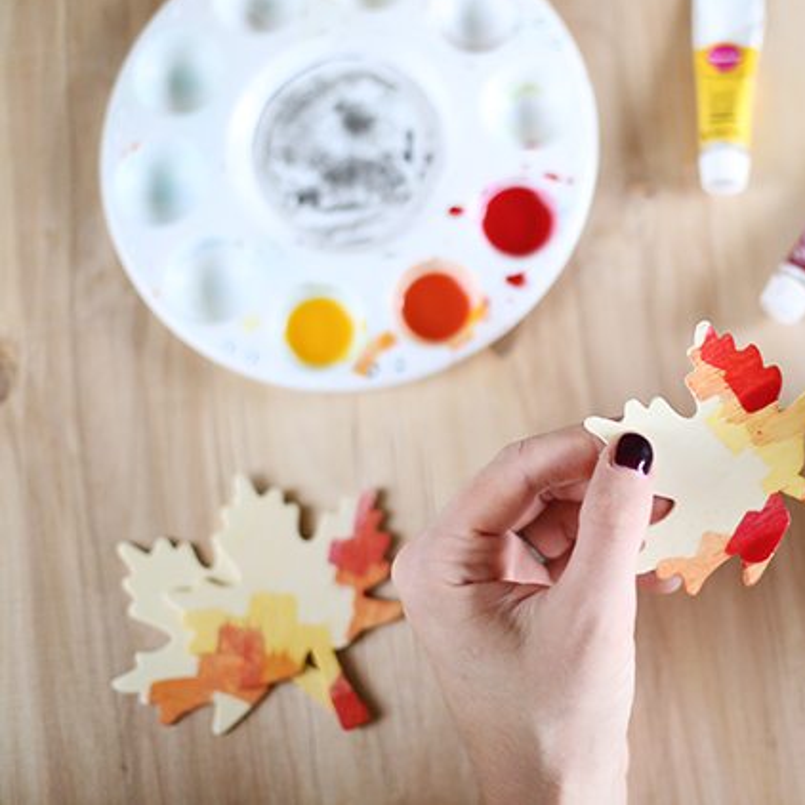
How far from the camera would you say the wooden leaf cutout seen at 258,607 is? 50.8 centimetres
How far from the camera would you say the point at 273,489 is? 51.3 centimetres
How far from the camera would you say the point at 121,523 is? 52.0 centimetres
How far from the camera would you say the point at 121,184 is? 51.9 centimetres
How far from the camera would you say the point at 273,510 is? 51.1 centimetres
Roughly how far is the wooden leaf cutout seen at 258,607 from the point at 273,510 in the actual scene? 3.0 centimetres
